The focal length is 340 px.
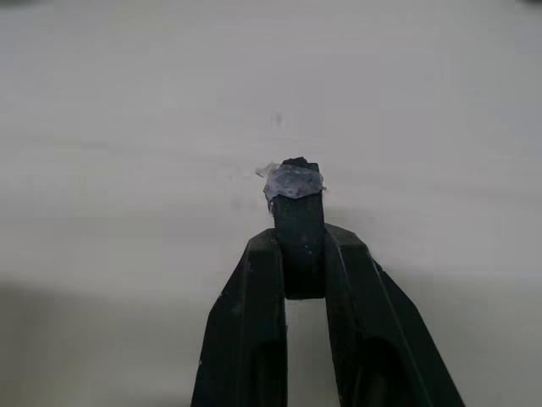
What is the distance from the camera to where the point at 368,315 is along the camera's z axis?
0.204ft

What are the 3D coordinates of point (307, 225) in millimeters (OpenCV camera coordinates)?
(10, 5, 88)

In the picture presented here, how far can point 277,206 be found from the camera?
0.089m

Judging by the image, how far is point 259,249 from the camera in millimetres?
78

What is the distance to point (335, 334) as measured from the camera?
0.243ft

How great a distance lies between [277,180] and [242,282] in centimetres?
3.2

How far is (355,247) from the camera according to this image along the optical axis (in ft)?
0.250

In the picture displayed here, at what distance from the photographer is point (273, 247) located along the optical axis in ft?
0.260

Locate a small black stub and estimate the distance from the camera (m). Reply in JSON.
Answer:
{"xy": [296, 216], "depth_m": 0.089}

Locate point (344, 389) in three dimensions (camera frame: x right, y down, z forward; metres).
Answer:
(0.016, 0.039, 0.070)

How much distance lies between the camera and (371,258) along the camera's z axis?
0.241ft

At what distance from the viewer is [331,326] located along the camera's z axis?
0.257ft
